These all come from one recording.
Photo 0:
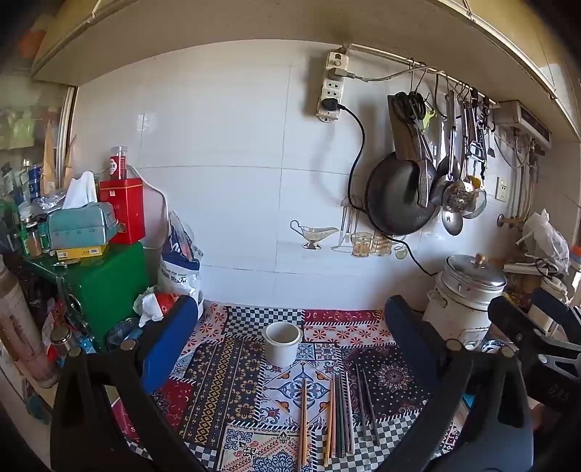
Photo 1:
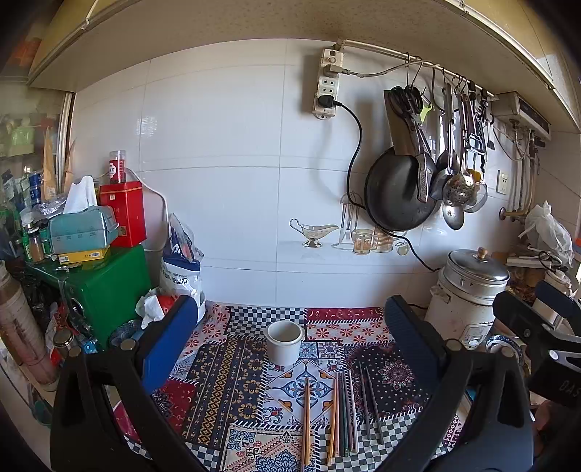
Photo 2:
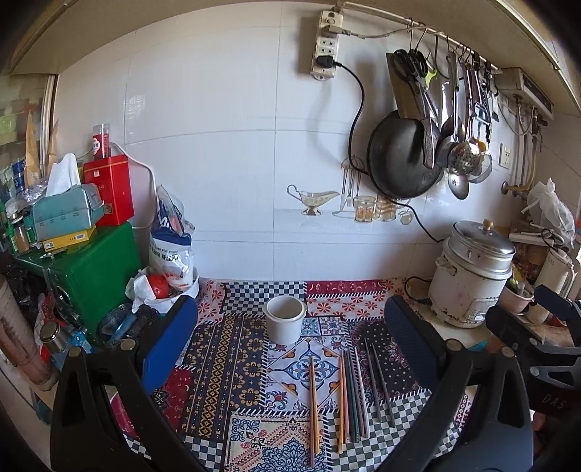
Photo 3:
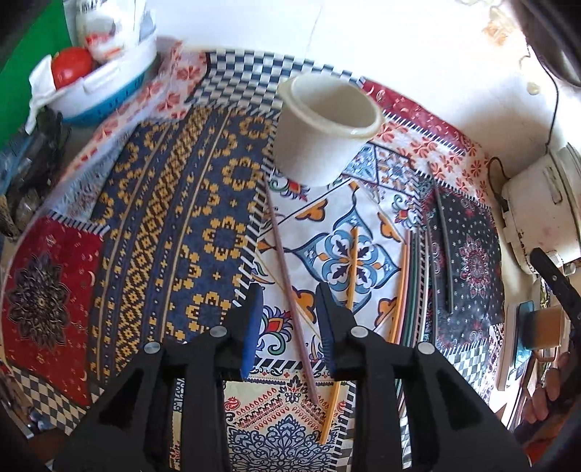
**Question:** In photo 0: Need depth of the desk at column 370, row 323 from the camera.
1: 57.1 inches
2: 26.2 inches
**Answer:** 2

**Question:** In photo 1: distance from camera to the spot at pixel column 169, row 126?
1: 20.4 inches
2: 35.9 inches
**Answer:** 1

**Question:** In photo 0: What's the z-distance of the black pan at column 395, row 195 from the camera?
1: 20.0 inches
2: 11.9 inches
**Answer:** 1

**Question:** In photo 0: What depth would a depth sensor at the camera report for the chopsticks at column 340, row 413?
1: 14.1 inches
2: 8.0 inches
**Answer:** 1

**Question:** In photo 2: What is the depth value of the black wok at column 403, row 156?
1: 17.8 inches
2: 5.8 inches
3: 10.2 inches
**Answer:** 1

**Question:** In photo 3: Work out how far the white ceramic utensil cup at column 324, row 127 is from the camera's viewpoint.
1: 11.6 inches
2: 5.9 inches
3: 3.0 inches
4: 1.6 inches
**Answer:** 2

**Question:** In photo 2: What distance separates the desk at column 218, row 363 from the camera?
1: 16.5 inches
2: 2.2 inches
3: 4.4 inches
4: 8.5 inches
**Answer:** 1

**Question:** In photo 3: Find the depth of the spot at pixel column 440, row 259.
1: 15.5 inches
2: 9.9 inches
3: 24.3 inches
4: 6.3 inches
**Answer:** 2

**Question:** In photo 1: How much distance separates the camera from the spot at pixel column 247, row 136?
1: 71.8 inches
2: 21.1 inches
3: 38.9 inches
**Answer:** 2

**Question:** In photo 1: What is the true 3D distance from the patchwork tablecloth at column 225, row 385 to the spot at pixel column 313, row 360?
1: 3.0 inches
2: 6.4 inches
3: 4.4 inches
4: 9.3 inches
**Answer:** 4

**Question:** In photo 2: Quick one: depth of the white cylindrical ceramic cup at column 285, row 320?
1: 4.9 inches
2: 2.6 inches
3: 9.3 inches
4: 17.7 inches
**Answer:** 4

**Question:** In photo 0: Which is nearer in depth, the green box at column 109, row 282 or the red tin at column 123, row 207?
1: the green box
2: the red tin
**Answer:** 1

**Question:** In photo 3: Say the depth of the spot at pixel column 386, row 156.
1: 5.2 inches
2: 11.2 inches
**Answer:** 2

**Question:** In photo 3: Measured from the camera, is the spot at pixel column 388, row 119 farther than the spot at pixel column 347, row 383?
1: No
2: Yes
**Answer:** 2

